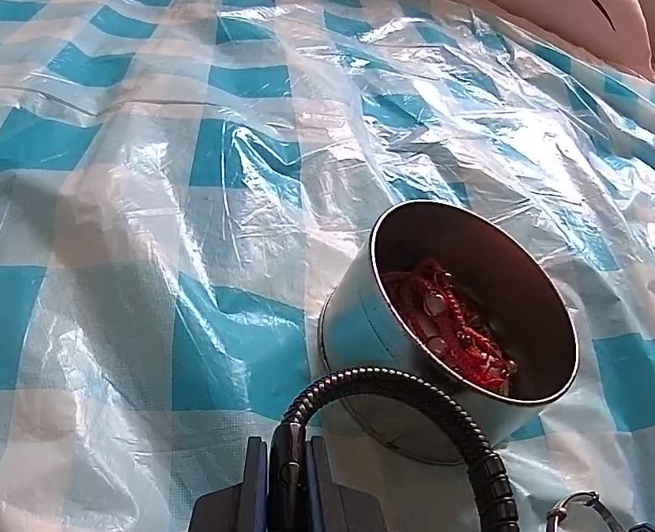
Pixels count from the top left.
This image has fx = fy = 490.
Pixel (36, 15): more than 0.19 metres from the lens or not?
Yes

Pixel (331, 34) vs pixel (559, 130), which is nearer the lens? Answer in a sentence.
Pixel (559, 130) is in front.

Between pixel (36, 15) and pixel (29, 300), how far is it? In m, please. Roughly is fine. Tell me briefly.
Best guess: 0.32 metres.

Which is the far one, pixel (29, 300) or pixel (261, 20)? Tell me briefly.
Farther: pixel (261, 20)

